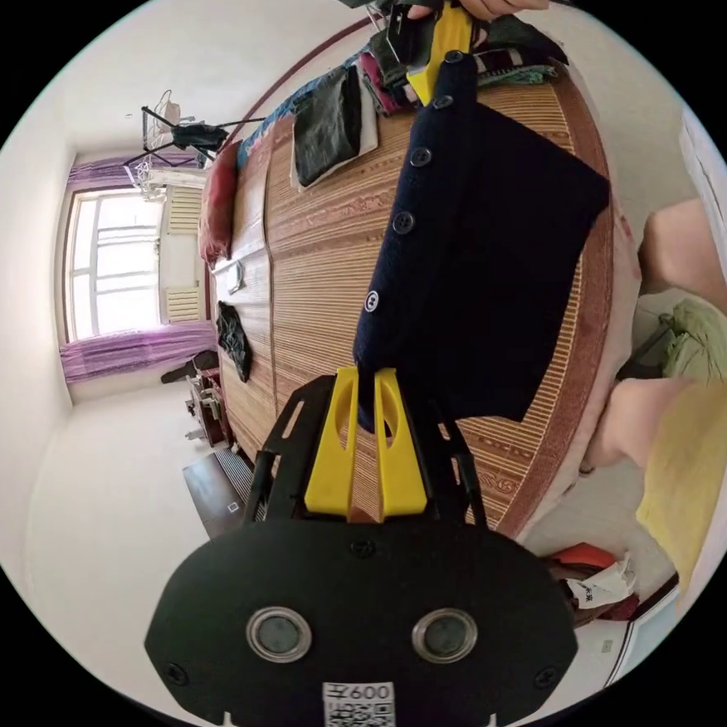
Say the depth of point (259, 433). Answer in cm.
Estimated at 147 cm.
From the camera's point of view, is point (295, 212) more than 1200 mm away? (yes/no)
no
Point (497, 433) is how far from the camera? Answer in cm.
Maybe 44 cm.
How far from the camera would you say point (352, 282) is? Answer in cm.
Maybe 61 cm.
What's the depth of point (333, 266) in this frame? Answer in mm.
Roughly 642 mm.
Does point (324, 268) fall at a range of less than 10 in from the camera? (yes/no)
no
